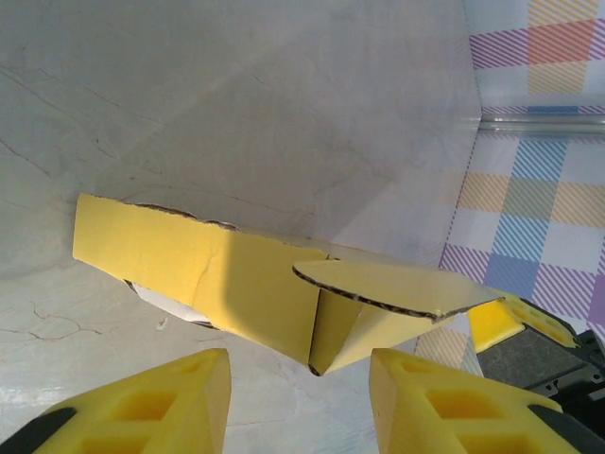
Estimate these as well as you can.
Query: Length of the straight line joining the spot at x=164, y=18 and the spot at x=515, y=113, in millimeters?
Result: Approx. 829mm
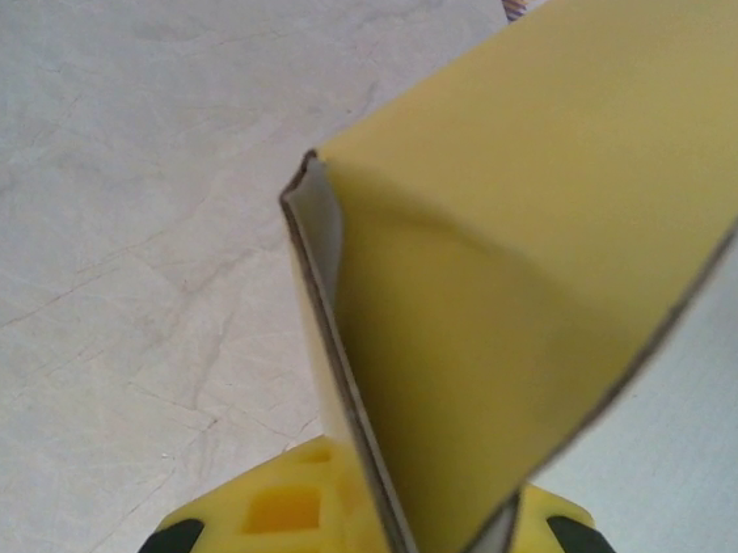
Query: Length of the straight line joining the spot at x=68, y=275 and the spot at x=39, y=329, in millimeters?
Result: Approx. 31mm
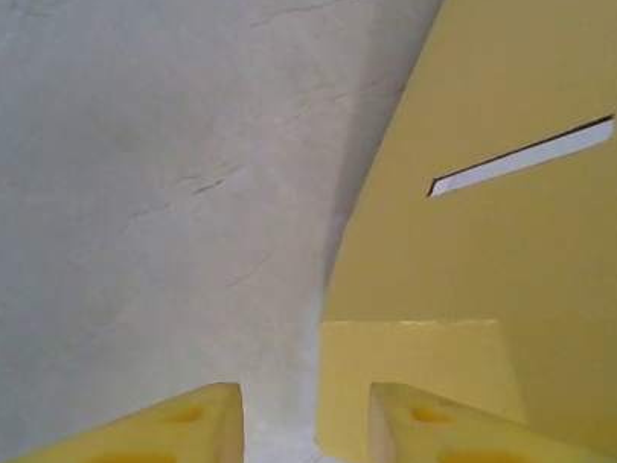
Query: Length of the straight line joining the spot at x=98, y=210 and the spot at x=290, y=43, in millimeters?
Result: Approx. 80mm
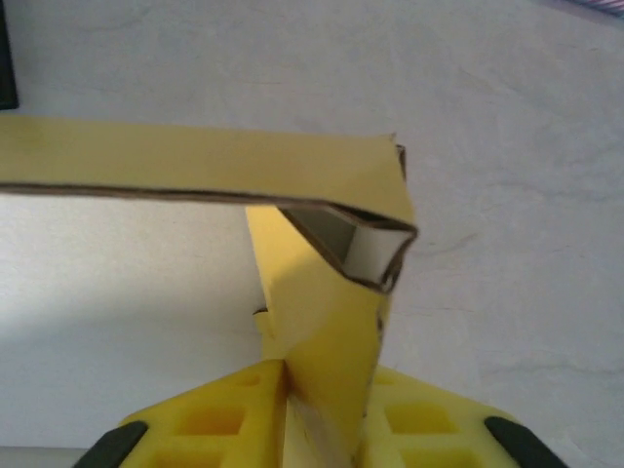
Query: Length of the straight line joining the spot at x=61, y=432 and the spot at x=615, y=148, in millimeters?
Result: Approx. 562mm
